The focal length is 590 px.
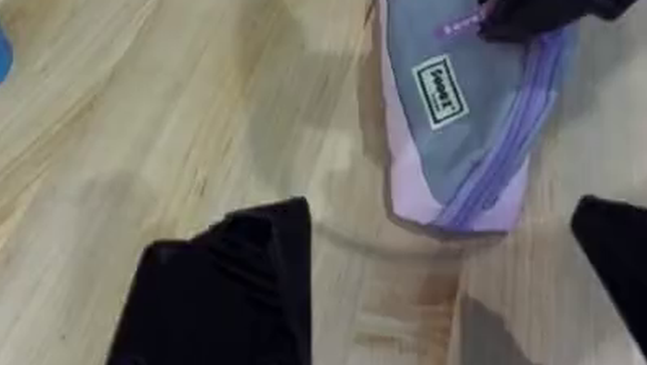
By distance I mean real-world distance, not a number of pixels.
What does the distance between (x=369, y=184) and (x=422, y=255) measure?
0.050 metres

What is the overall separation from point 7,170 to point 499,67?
0.865ft

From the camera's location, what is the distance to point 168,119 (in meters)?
0.346

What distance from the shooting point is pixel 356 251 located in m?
0.316

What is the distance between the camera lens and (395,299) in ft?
1.001

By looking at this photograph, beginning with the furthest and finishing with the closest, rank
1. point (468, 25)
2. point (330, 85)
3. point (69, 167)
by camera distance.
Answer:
point (330, 85), point (69, 167), point (468, 25)

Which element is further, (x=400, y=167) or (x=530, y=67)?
(x=400, y=167)

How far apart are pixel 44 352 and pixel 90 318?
24 millimetres

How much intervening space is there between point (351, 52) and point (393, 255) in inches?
5.62

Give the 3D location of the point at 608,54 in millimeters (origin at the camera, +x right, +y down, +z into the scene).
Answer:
(195, -88, 410)

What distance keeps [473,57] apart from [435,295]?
12.2cm

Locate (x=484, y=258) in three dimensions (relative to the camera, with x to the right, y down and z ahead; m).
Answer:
(0.087, 0.041, 0.322)

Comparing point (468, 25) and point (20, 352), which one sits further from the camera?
point (468, 25)

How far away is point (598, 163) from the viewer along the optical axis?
0.362m

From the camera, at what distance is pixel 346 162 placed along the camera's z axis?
0.344m

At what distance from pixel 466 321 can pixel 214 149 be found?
0.545 ft

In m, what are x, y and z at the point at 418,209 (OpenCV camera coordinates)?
(0.049, 0.014, 0.309)

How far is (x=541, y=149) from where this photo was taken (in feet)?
1.193

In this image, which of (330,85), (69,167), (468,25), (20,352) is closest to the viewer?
(20,352)

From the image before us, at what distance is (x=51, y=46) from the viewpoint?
36.5 centimetres

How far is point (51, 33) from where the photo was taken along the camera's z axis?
370 mm

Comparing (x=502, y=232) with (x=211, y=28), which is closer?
(x=502, y=232)

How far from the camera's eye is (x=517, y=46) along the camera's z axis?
28.1cm
